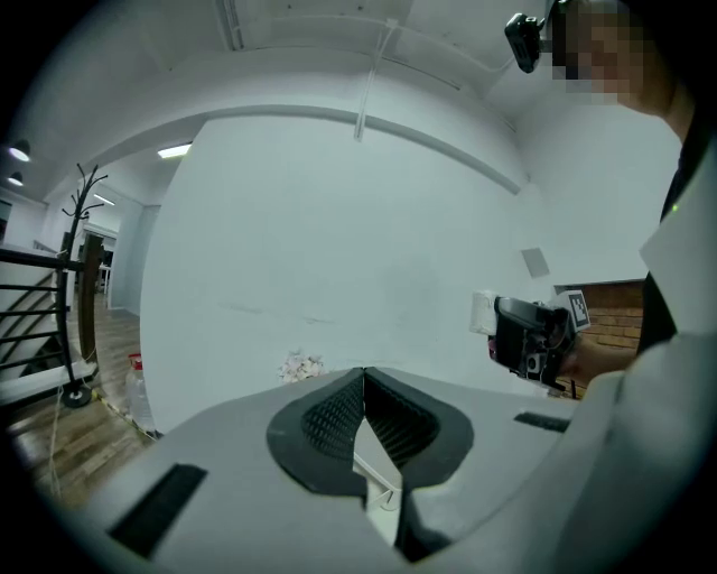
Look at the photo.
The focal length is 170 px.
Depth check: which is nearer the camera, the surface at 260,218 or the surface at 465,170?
surface at 260,218

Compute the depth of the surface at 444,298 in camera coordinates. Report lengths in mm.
783

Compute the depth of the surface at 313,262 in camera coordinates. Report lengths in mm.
690

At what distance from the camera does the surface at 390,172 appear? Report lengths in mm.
780

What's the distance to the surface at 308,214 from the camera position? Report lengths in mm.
698

